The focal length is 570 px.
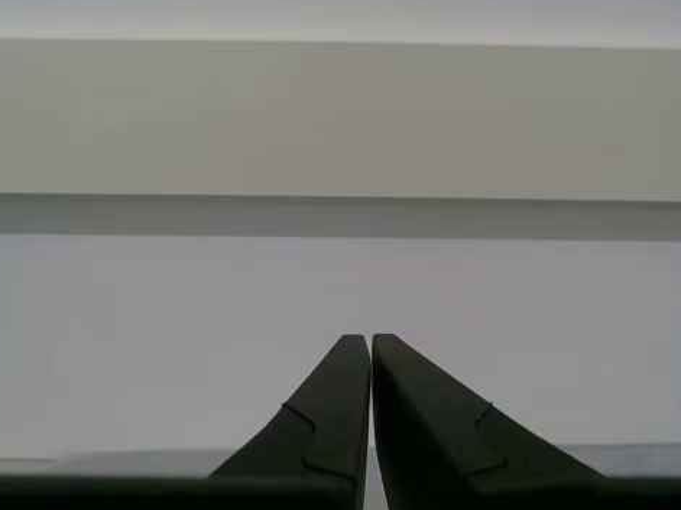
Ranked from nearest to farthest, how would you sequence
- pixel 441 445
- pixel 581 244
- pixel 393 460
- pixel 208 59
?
pixel 441 445 < pixel 393 460 < pixel 208 59 < pixel 581 244

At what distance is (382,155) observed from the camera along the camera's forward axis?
17.69 inches

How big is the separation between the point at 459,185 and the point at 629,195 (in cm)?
14.4

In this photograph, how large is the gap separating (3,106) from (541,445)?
1.551ft

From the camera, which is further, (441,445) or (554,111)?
(554,111)

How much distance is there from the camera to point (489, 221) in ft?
1.708

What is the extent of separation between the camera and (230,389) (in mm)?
566

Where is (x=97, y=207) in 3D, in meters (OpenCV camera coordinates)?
(-0.215, -0.042, 0.491)

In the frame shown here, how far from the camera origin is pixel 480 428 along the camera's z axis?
0.221 ft

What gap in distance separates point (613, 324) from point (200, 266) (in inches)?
15.82

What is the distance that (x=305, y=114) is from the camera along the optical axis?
0.436m

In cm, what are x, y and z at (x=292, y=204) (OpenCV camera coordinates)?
(-4.3, -4.5, 50.3)

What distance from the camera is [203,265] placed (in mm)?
518

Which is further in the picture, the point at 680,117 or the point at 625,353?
the point at 625,353

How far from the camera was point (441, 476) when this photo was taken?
64 mm

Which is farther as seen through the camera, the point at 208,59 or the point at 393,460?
the point at 208,59

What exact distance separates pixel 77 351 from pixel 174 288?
0.120 metres

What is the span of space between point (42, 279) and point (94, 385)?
0.119 m

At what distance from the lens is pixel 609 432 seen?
597 millimetres

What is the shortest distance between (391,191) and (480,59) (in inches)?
4.66

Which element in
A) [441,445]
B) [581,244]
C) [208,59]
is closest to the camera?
[441,445]

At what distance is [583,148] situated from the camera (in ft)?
1.509

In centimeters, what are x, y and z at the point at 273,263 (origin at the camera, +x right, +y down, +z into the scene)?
(-6.2, 0.8, 52.2)
